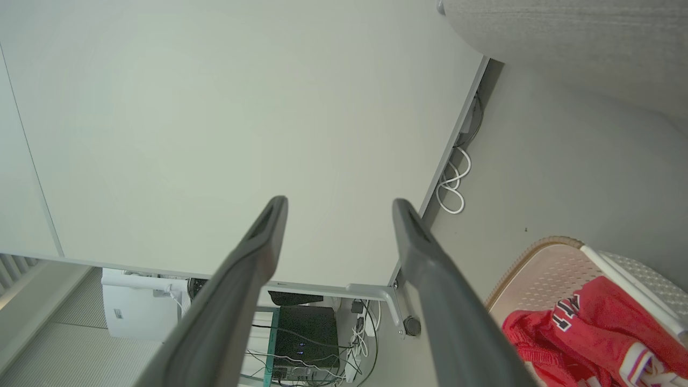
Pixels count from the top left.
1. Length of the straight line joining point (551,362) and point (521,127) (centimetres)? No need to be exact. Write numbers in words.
Fifty centimetres.
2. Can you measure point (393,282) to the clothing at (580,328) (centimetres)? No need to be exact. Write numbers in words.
Seventy-eight centimetres.
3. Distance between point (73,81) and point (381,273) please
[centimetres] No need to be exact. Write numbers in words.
One hundred eight centimetres.
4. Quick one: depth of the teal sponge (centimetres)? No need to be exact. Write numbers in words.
Not in frame.
